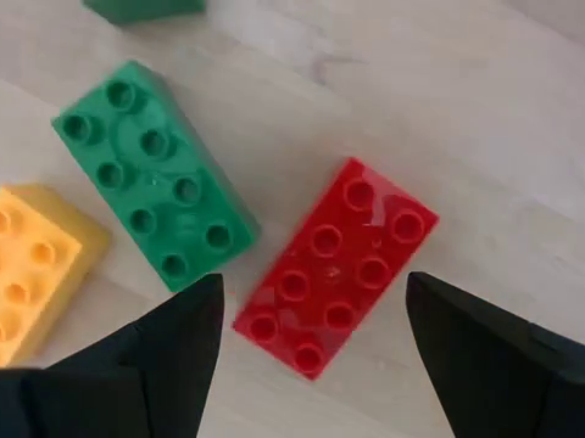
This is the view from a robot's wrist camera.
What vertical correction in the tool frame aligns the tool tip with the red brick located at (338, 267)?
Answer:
Up 0.004 metres.
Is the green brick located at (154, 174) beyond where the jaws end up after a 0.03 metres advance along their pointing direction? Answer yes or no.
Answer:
No.
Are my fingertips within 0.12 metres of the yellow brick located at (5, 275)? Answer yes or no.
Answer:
Yes.
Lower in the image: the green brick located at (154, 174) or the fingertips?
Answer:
The fingertips.
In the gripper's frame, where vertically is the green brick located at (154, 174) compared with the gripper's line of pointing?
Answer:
Up 0.029 metres.
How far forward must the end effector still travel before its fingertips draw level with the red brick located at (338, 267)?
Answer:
Approximately 0.006 metres.
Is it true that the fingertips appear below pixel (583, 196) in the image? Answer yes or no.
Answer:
Yes.
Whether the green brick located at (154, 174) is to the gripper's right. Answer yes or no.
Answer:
No.
